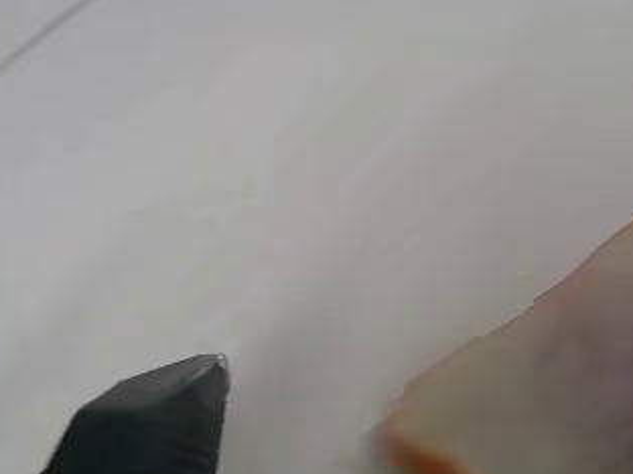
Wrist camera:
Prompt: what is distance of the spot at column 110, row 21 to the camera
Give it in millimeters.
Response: That's 196 millimeters.

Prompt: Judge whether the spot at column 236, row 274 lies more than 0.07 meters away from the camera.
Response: Yes

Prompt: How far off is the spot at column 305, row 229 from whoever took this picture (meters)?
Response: About 0.151 meters.

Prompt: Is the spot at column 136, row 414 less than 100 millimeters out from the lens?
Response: Yes

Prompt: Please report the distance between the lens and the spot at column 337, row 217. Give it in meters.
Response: Roughly 0.151 meters.

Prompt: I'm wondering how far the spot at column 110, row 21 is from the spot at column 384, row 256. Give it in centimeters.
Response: Roughly 9.5 centimeters.

